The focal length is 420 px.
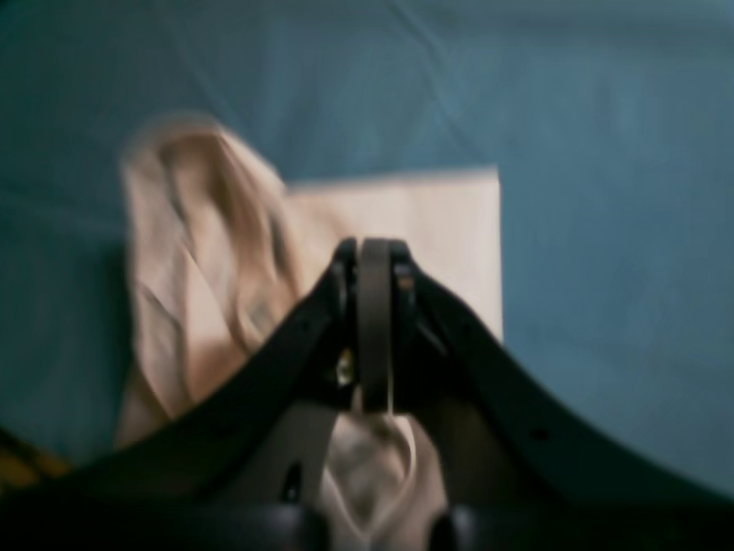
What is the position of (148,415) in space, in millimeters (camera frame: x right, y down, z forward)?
(-132, 85, 259)

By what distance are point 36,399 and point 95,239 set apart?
0.375ft

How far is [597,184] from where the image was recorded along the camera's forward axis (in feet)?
0.72

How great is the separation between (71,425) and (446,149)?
0.30 metres

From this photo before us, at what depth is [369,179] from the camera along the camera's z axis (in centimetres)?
25.5

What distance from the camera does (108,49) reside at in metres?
0.34

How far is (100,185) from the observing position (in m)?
0.31

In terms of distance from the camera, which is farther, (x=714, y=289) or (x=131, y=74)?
(x=131, y=74)

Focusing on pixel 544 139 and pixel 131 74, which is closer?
pixel 544 139

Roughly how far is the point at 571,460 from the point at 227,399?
0.05 metres

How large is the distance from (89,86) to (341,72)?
20.6 centimetres

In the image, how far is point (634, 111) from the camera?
0.735 feet

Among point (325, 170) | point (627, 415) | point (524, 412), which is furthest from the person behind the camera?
point (325, 170)

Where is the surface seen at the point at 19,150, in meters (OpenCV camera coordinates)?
(-0.274, -0.099, 0.339)

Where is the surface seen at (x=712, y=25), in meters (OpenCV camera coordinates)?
(0.194, -0.140, 0.225)

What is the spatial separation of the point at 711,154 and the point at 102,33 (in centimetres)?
43.4

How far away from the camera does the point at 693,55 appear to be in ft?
0.73

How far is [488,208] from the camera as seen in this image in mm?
233

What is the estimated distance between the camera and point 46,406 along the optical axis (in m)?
0.29

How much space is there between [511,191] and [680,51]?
12.2cm

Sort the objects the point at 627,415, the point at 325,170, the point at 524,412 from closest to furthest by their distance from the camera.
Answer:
the point at 524,412, the point at 627,415, the point at 325,170

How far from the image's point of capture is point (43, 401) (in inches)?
11.36

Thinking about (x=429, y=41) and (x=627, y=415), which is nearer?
(x=627, y=415)
